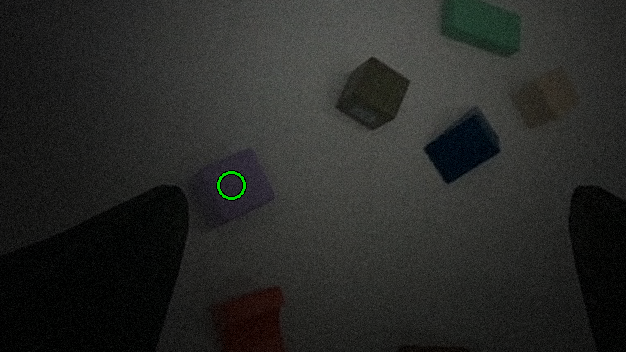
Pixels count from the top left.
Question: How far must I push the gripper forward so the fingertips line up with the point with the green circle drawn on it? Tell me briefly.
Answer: 0.110 meters ahead.

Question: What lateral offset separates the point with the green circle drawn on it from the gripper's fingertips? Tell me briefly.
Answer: Something like 0.078 meters to the left.

